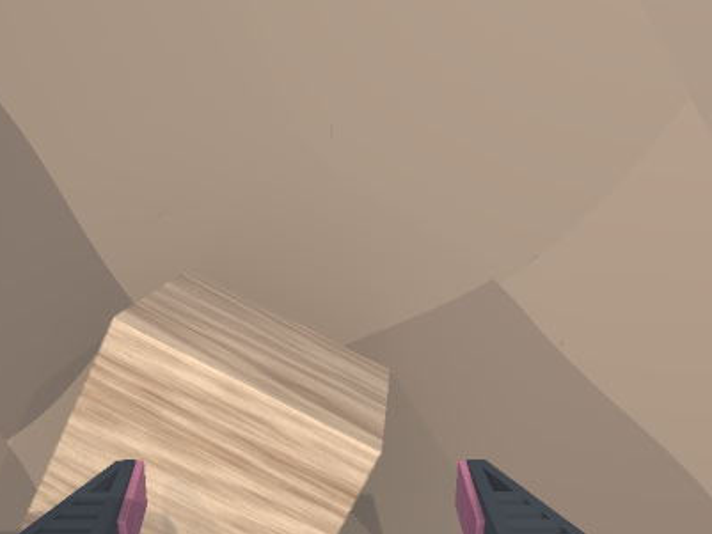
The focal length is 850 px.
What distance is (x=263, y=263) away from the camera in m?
0.20

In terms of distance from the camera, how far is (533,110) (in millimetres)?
190

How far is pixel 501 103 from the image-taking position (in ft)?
0.62

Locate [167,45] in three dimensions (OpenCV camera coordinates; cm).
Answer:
(-4.3, -5.1, 19.3)

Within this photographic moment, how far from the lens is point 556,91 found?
0.621 ft

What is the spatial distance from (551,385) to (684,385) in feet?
0.10

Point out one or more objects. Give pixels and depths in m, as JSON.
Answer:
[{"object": "block", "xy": [222, 458], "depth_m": 0.152}]

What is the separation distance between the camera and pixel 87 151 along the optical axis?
199 mm

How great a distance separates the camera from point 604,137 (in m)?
0.19

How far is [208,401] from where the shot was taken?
0.15m

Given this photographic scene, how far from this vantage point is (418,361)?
0.661 ft

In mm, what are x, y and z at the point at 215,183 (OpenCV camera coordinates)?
(-33, -20, 198)
